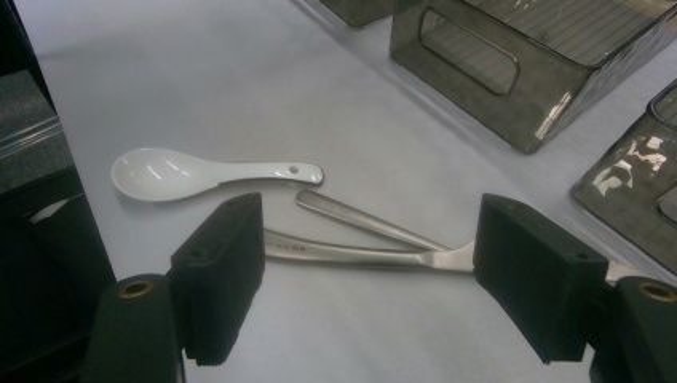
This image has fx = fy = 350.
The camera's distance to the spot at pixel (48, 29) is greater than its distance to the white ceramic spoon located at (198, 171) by 10.8 centimetres.
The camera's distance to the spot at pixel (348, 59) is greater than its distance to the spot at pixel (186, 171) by 7.6 centimetres.
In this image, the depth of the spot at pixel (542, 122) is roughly 22.2 centimetres.
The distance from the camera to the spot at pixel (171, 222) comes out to 22.5 centimetres.
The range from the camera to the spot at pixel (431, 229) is 21.9 centimetres.
